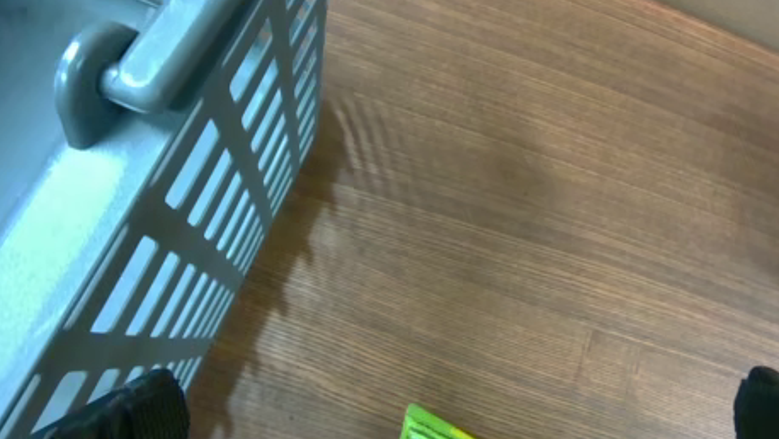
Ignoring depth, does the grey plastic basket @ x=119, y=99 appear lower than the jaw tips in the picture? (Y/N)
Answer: N.
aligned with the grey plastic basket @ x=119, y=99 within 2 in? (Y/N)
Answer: N.
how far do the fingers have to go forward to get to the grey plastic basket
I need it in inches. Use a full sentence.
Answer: Looking down the gripper's axis, the fingertips are behind the grey plastic basket by 1.7 in.
